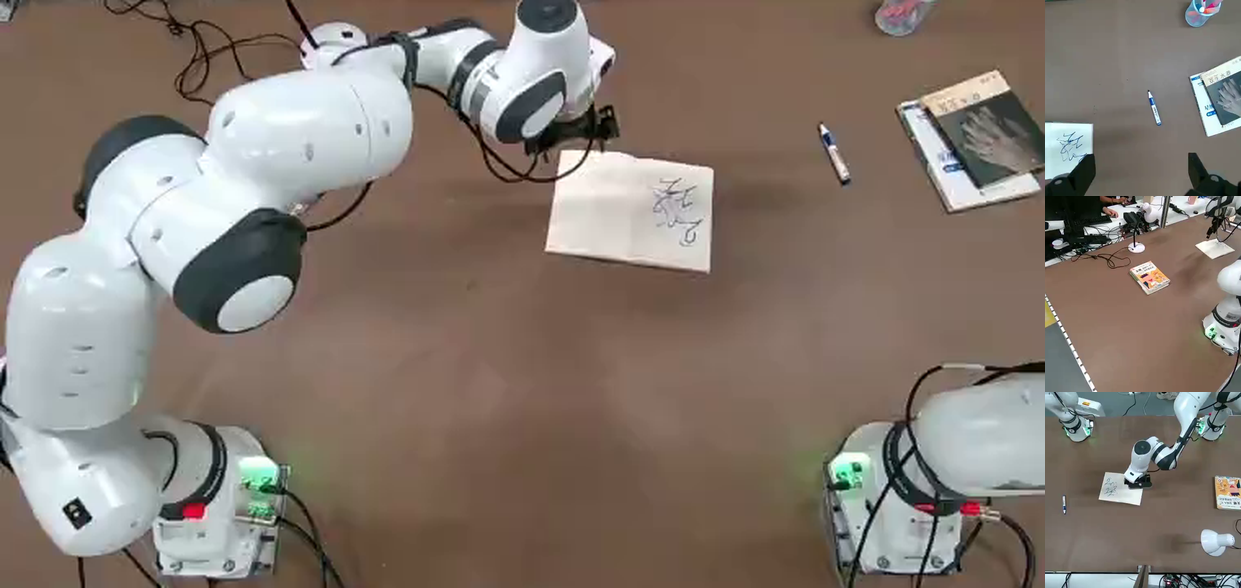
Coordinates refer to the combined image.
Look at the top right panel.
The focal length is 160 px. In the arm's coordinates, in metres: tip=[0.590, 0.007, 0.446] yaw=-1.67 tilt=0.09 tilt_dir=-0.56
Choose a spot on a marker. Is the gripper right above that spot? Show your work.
Marker: pixel (1155, 108)
Spot straight below the gripper: (1145, 108)
Gap right in the image ≈ 0.035 m
Gap up in the image ≈ 0.003 m
Image right, in the arm's axes = (cos(yaw), sin(yaw)) = (cos(-1.67), sin(-1.67)) = (-0.099, -0.995)
Image up, in the arm's axes = (-sin(yaw), cos(yaw)) = (0.995, -0.099)
Move = gap right × image right + gap up × image up = 0.035 × (-0.099, -0.995) + 0.003 × (0.995, -0.099) = (0.000, -0.035) m
Target = tip + move = (0.590, 0.007) + (0.000, -0.035) = (0.590, -0.028) m
Distance to move = √(0.000² + (-0.035)²) = 0.035 m
Lined up (within 0.02 m)? 0.035 ≥ 0.02, so no
